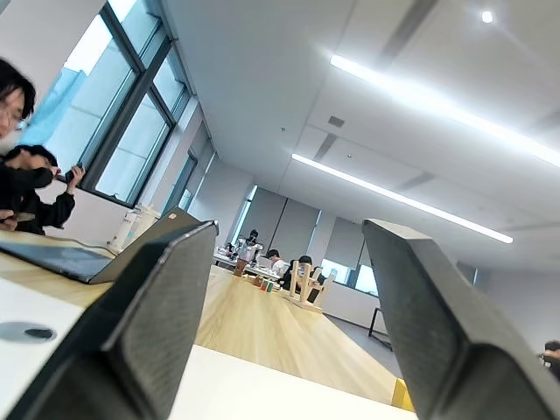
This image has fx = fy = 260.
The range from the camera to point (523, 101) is 187 cm.
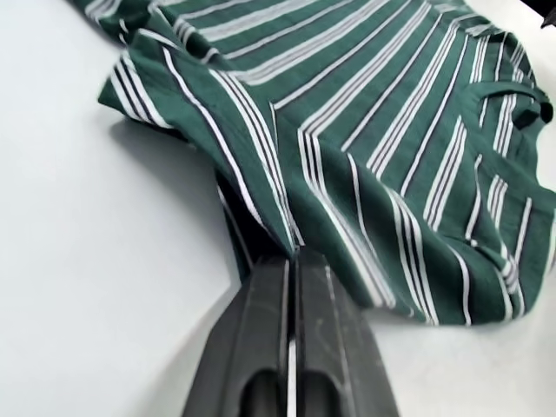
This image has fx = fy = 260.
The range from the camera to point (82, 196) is 10 cm.
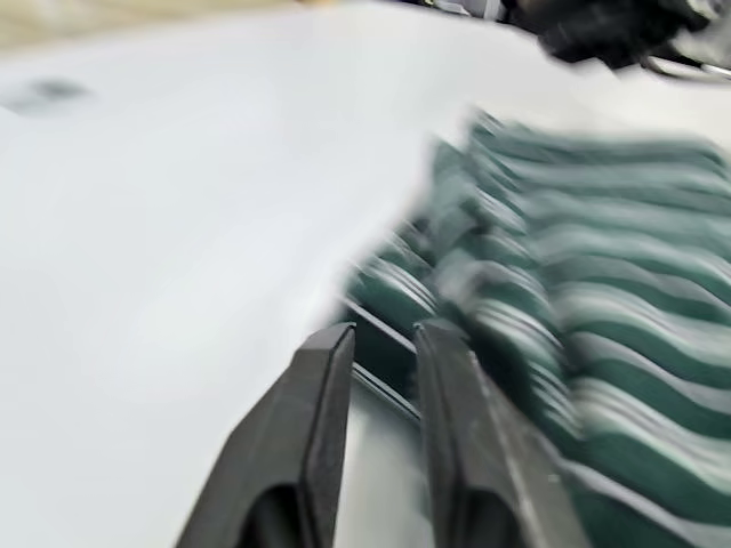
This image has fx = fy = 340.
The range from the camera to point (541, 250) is 18 cm.
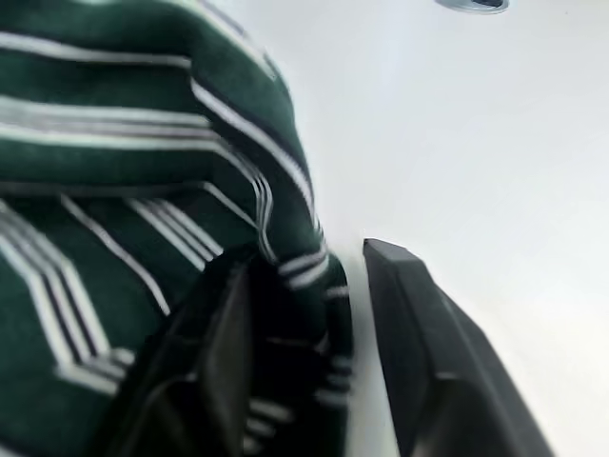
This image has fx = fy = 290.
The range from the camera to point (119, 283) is 8 cm.
